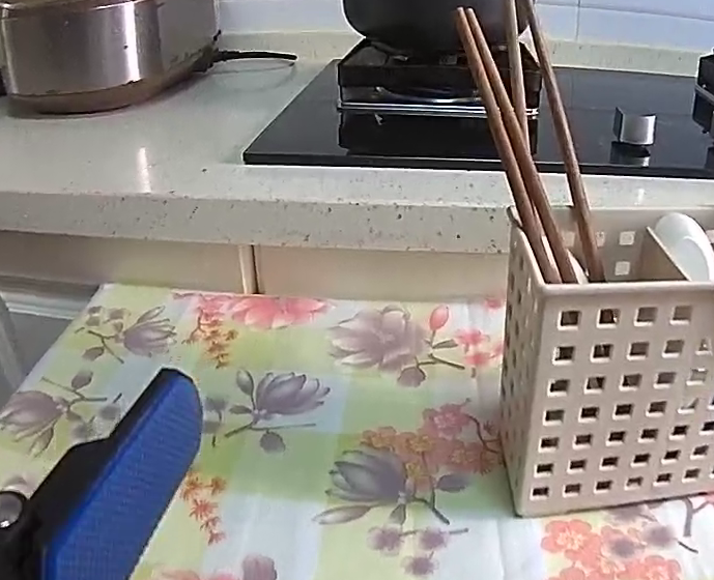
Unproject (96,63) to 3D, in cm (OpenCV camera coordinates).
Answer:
(-30.7, -24.4, 65.9)

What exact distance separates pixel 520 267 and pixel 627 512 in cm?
15.2

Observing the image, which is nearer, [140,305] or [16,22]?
[140,305]

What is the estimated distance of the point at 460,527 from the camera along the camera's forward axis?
318 mm

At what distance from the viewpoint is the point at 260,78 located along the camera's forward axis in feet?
2.741

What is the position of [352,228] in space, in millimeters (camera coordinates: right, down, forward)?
(-3, -45, 465)

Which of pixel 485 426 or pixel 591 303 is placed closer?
pixel 591 303

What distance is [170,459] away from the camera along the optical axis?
11.1 cm

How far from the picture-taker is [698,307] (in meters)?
0.243

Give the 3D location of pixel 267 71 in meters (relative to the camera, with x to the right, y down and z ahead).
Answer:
(-0.132, -0.303, 0.865)

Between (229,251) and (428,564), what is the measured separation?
305 mm

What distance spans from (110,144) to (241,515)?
1.367ft

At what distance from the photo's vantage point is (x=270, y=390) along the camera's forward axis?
1.393ft

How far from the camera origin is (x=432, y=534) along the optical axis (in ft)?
1.034

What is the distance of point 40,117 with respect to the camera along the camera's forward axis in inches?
27.85

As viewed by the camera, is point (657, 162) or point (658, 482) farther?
point (657, 162)

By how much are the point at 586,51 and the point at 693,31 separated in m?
0.197

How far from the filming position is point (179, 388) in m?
0.115

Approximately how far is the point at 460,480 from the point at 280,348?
0.575ft

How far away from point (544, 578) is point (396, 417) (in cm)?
14.5

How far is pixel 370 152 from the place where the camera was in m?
0.527

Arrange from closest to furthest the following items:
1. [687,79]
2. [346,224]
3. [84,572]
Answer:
[84,572], [346,224], [687,79]

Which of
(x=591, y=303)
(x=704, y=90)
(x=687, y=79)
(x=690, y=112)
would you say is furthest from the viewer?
(x=687, y=79)
